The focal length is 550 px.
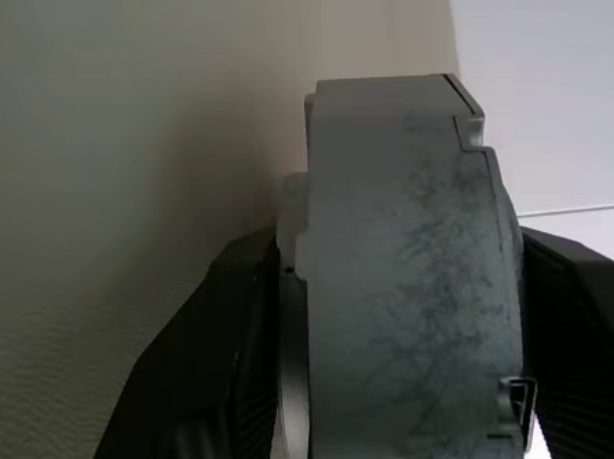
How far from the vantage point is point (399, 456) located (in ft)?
0.231

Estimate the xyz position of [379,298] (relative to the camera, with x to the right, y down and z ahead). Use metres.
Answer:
(0.010, 0.009, 0.071)

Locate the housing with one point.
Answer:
(405,305)

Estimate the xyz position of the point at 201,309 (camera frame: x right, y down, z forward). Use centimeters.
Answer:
(-1.4, 1.1, 7.3)

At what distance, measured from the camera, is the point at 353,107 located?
0.090 m

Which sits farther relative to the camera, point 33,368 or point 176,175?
point 176,175

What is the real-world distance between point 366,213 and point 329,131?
0.017 m

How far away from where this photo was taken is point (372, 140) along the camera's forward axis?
0.083 metres

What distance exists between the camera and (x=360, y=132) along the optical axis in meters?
0.084

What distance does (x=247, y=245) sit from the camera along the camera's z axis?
0.297 ft

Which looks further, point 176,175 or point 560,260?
point 176,175

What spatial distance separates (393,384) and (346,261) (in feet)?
0.055

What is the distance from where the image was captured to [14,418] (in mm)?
72

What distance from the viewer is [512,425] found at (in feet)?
0.221

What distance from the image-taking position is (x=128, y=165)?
0.091m

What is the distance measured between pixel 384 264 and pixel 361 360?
0.51 inches

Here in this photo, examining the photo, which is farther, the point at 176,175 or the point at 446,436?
the point at 176,175
